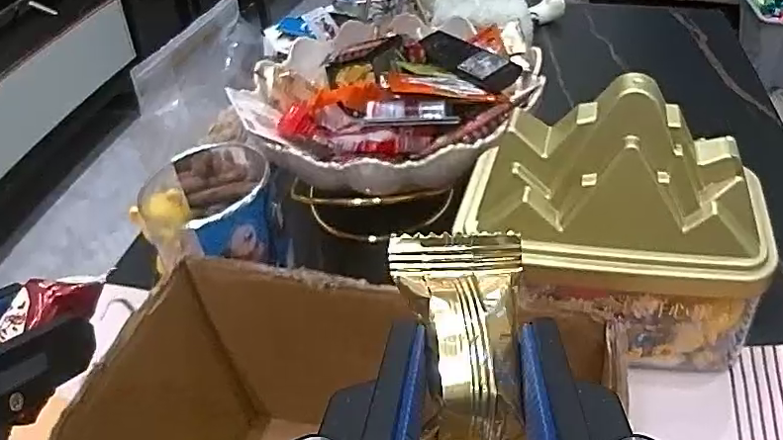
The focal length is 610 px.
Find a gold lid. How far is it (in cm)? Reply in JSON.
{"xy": [614, 198], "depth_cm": 35.0}
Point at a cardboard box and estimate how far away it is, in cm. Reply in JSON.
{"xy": [229, 363], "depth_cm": 34.5}
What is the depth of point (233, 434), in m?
0.35
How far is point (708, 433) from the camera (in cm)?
35.5
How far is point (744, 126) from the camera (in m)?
0.66
